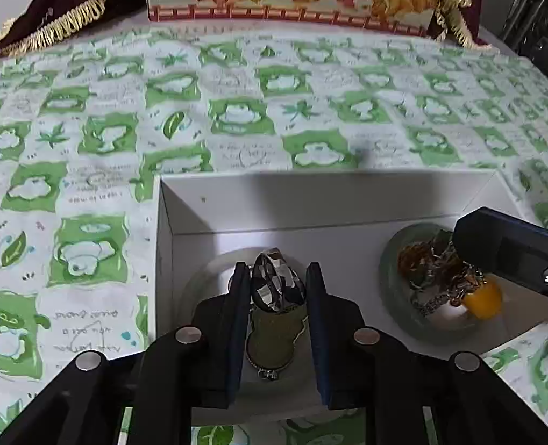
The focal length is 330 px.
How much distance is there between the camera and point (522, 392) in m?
0.129

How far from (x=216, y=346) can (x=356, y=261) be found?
106mm

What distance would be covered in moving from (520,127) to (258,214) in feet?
1.084

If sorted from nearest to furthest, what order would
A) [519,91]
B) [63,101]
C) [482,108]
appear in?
[63,101], [482,108], [519,91]

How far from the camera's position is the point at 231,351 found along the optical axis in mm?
81

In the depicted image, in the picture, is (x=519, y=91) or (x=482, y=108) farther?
(x=519, y=91)

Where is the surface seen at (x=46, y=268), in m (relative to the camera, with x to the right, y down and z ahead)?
(-0.116, 0.027, 0.140)

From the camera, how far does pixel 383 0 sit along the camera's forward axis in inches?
13.95

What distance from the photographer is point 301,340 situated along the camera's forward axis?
0.142m

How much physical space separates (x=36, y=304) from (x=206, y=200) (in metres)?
0.102

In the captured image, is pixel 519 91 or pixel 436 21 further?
pixel 436 21

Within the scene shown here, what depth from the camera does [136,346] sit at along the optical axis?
0.129 meters

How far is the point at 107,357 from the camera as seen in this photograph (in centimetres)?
12.3

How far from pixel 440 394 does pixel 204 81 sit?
25.7cm

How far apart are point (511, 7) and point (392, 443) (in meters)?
0.967

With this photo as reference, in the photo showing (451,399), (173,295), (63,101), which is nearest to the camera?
(451,399)

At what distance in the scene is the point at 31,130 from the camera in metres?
0.196

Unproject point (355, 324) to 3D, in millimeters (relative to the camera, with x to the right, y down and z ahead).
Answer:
(23, 30, 91)

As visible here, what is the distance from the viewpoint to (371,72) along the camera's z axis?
0.946ft

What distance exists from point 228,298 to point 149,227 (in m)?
0.083

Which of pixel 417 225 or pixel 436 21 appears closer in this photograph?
pixel 417 225

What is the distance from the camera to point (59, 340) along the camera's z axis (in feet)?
0.400

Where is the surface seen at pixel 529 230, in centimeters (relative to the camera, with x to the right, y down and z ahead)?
(8.3, 0.5, 8.4)
